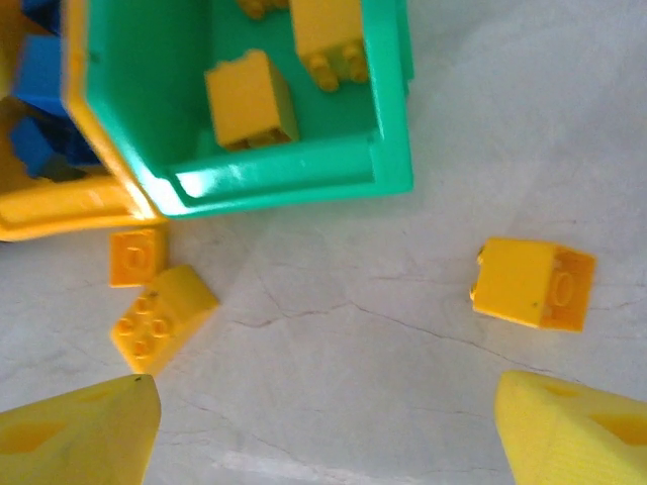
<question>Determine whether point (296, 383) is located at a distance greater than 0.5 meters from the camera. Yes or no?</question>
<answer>No</answer>
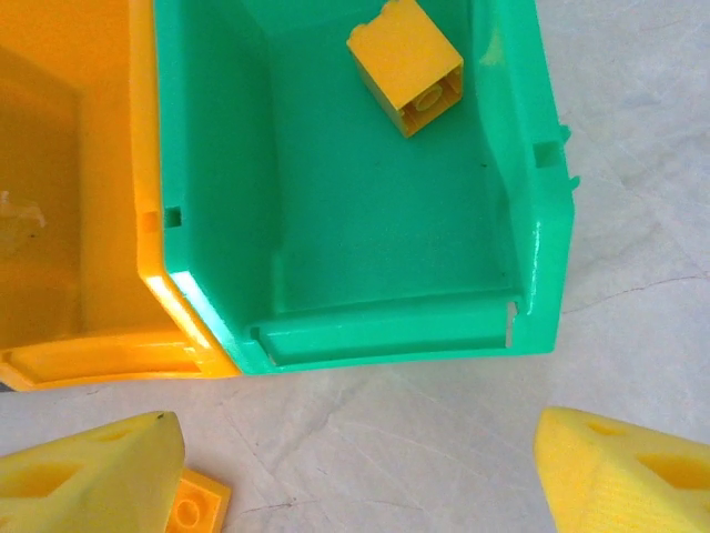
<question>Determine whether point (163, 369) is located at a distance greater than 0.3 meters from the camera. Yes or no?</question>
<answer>No</answer>
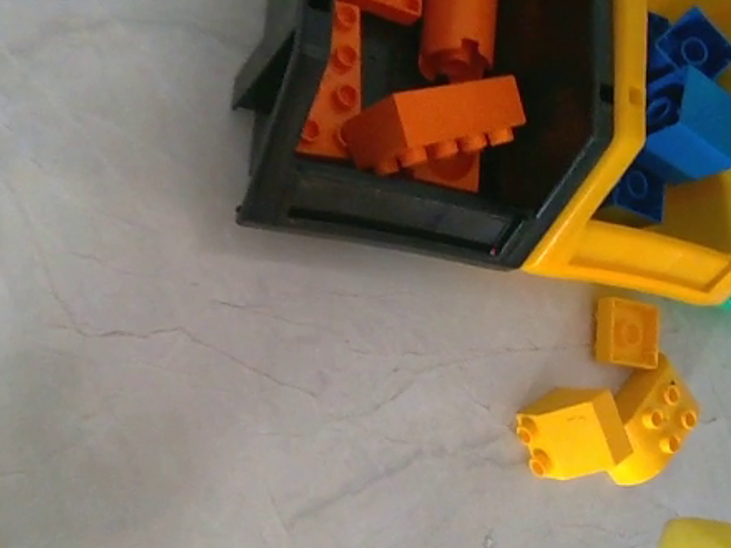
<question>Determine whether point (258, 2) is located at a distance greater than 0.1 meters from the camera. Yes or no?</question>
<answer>Yes</answer>
